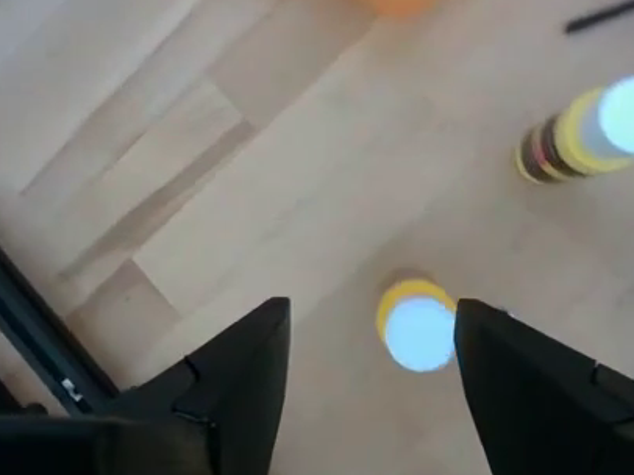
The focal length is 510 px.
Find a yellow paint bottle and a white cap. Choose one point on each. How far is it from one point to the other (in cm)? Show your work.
Yellow paint bottle: at (620, 122), depth ≈ 17.5 cm
White cap: at (422, 319), depth ≈ 18.4 cm
Difference in the image plane ≈ 9.7 cm
Depth difference = 18.4 − 17.5 = 0.9 cm
Total distance = √(difference in the image plane² + depth difference²) = √(9.7² + 0.9²) = 9.7 cm
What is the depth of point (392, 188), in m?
0.282
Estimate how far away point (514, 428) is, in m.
0.079
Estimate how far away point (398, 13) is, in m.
0.279
